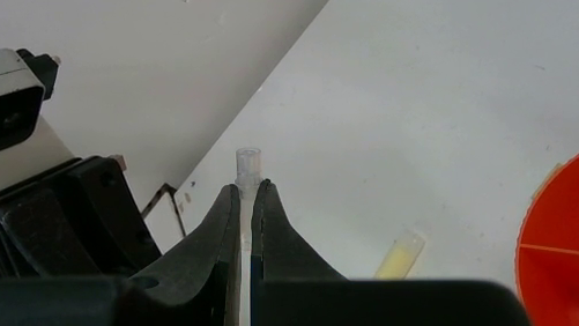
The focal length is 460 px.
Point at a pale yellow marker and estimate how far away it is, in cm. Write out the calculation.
Pixel: (407, 247)
Edges: (388, 251), (412, 265)
Apparent size = sqrt((412 - 388)^2 + (265 - 251)^2) = 28 px
True size ≈ 2.3 cm
Depth = focal length * true size / apparent size = 460 * 2.3 / 28 = 37.8 cm
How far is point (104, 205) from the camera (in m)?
0.205
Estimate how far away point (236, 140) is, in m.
0.710
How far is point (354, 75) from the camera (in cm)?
57.6
